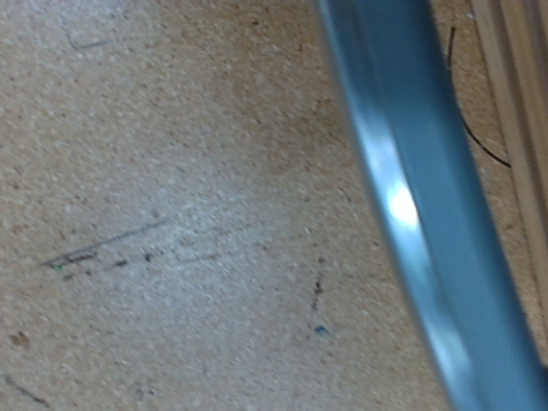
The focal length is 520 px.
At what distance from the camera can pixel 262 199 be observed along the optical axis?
0.256 metres

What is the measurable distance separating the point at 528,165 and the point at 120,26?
20.5 centimetres

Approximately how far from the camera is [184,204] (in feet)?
0.822

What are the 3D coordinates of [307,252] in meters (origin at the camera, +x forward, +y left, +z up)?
(0.262, -0.013, -0.025)

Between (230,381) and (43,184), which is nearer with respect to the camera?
(43,184)

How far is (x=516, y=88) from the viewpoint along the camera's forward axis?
250 millimetres

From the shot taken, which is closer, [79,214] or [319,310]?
[79,214]

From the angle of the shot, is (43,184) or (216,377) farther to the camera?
(216,377)

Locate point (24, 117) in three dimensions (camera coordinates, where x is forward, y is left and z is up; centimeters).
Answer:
(23.5, 11.5, 3.8)

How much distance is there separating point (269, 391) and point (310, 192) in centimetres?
10.3

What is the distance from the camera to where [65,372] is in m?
0.251

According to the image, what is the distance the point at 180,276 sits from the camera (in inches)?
10.01

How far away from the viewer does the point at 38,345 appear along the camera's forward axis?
24.7cm

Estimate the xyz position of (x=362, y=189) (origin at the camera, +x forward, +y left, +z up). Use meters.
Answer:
(0.263, -0.040, 0.007)

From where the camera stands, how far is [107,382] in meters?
0.254

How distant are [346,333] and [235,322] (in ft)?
0.189

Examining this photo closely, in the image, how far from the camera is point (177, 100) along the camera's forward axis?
24.5cm

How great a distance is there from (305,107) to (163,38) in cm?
7.3

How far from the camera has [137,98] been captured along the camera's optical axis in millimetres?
242

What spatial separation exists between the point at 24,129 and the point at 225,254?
10.7cm

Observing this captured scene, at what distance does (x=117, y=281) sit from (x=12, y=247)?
0.159 ft
